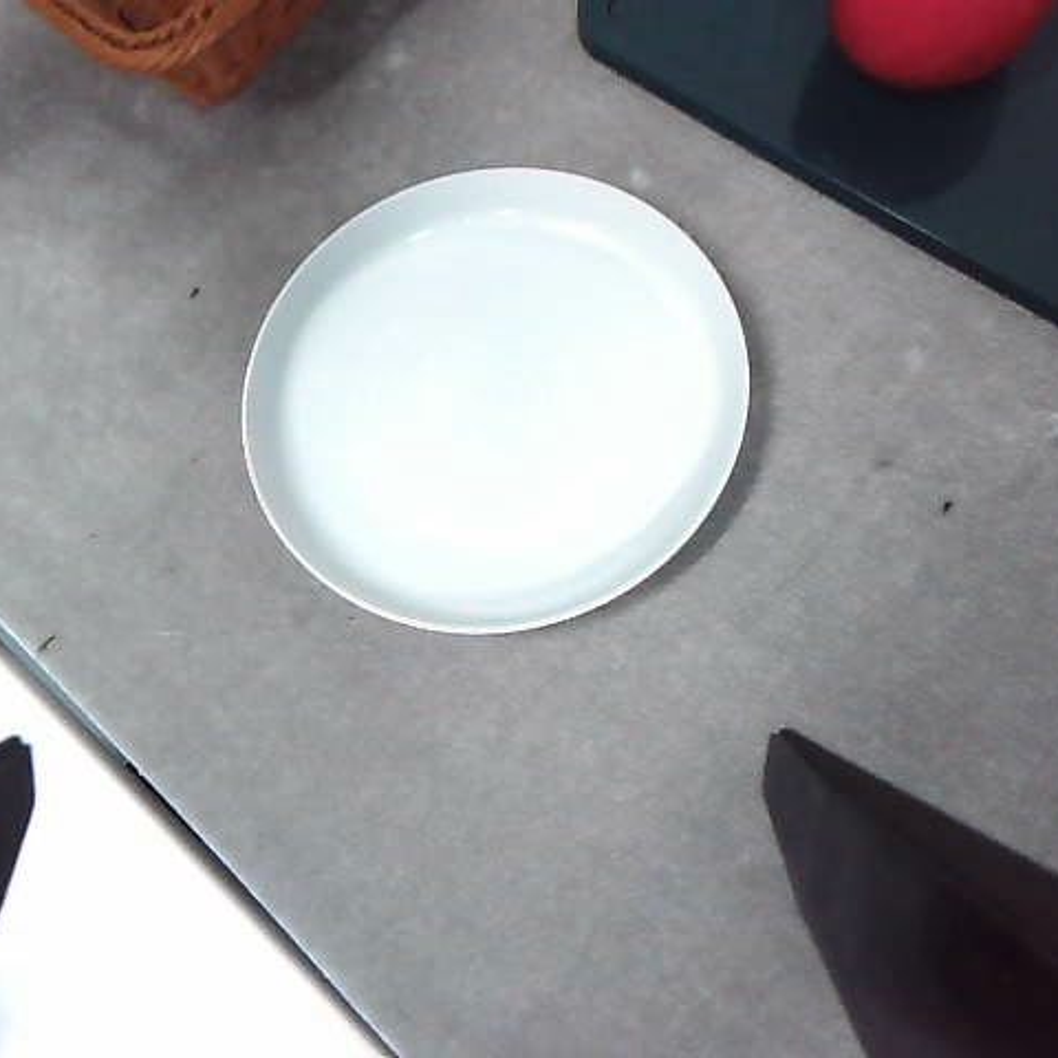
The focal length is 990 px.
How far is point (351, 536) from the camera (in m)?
0.372
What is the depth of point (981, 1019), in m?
0.084
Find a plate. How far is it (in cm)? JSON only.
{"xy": [497, 384], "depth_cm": 38.0}
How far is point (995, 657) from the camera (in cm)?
31.9
